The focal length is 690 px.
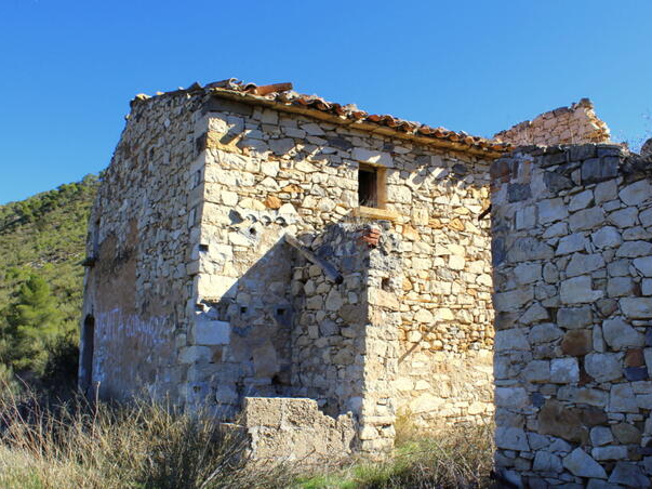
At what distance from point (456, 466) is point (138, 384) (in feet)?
17.3

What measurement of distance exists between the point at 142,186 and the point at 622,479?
26.5 ft

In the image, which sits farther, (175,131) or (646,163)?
(175,131)

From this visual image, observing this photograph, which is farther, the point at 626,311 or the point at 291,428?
the point at 291,428

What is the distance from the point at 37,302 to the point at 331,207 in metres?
13.2

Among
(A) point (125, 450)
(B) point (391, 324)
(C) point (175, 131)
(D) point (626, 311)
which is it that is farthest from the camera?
(C) point (175, 131)

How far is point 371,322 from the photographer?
7525 millimetres

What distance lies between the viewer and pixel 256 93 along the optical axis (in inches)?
347

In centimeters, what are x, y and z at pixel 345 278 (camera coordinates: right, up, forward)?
(23, -39, 788)

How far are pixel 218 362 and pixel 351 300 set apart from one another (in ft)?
5.79

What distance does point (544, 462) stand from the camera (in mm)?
4989

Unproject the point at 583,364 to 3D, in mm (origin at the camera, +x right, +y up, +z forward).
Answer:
(1833, -851, 4835)

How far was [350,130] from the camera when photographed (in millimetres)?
9533

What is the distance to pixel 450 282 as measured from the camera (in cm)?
960

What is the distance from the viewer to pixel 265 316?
850 centimetres

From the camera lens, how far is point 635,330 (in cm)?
458

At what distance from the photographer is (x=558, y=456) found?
490cm

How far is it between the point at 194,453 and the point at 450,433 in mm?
3134

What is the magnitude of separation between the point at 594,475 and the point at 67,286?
21.0m

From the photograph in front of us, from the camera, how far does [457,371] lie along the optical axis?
9295mm

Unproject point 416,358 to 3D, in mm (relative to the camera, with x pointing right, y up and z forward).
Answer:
(1191, -1495, 8950)

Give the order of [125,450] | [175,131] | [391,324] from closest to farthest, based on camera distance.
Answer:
[125,450], [391,324], [175,131]

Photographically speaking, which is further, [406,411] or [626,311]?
[406,411]
